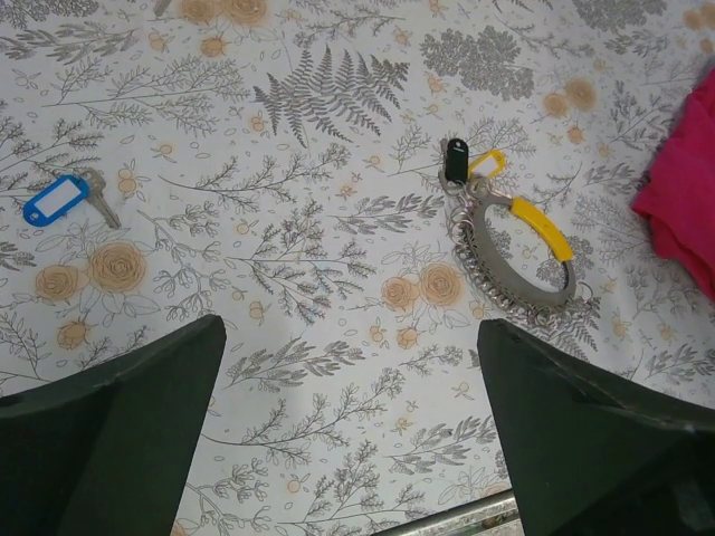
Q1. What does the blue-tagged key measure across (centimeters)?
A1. 2.2 centimetres.

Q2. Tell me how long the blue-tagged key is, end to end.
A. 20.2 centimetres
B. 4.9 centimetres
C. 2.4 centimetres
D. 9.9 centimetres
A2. B

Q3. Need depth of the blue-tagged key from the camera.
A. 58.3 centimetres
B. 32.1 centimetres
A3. B

